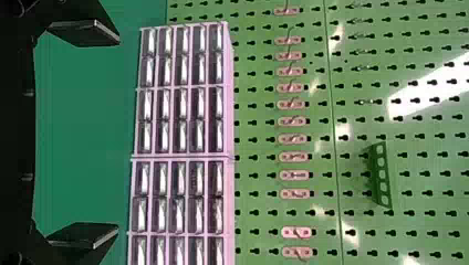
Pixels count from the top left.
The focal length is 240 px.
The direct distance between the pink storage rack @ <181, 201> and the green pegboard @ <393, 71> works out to 664 millimetres.
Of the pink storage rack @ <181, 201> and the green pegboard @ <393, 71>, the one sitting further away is the green pegboard.
